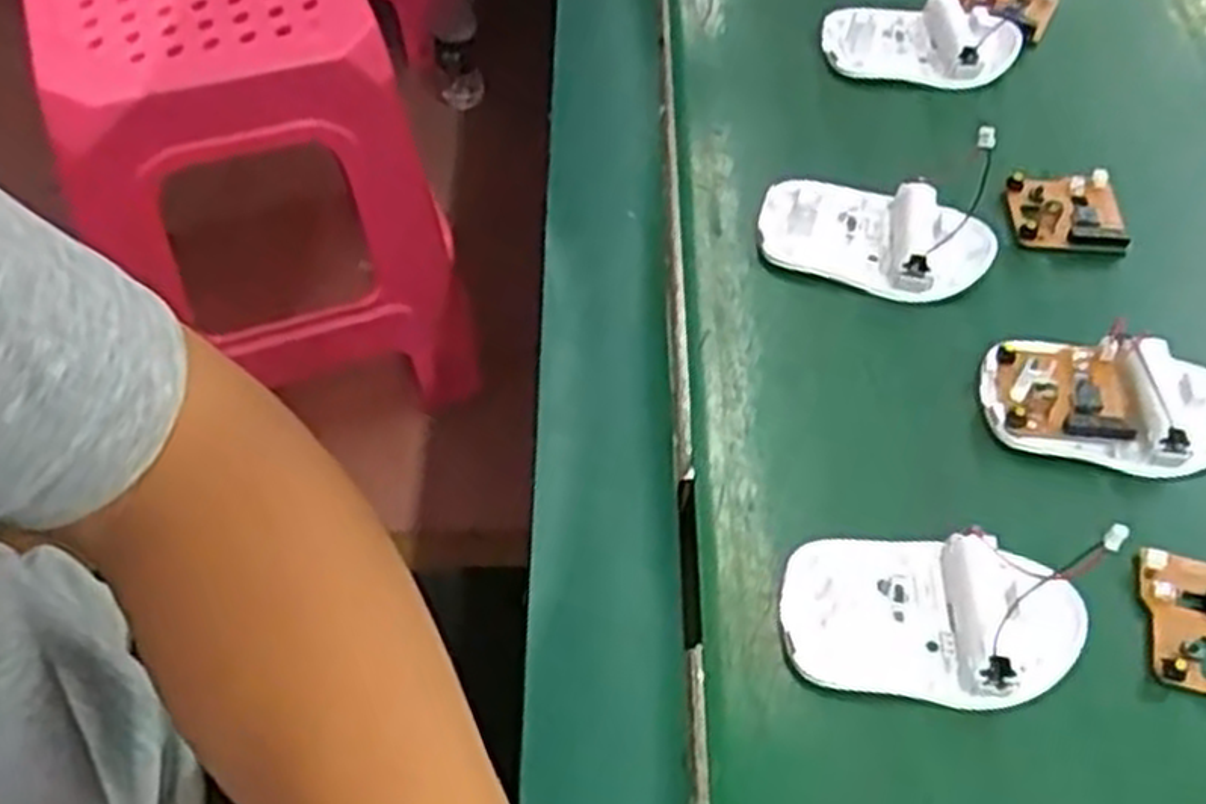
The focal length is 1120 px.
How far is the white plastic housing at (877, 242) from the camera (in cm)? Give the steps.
Endpoints: (758, 239), (998, 245)
Real size ~ 10.2 cm
Size in pixels = sqrt((998 - 758)**2 + (245 - 239)**2) = 240 px
Distance from the camera = focal length * real size / size in pixels = 1120 * 10.2 / 240 = 47.6 cm
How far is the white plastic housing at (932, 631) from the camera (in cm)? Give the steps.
Endpoints: (778, 621), (1089, 621)
Real size ~ 10.2 cm
Size in pixels = 1089 - 778 = 311 px
Distance from the camera = focal length * real size / size in pixels = 1120 * 10.2 / 311 = 36.7 cm
